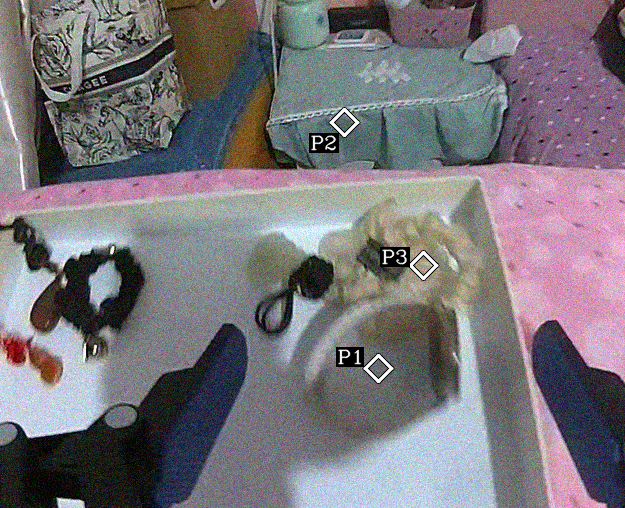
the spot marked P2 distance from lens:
81.4 centimetres.
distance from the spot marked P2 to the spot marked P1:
66.9 centimetres.
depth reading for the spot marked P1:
21.7 centimetres.
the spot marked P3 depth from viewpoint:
21.2 centimetres.
